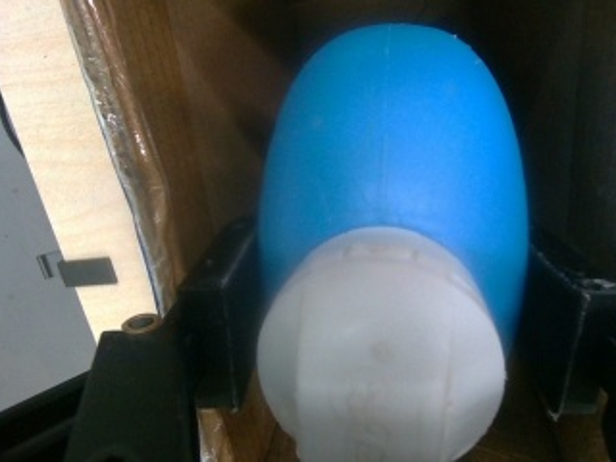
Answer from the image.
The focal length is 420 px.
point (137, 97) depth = 83 millimeters
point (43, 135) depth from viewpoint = 293 millimeters
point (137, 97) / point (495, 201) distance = 71 millimeters
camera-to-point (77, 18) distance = 74 millimeters
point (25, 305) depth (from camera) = 1164 millimeters
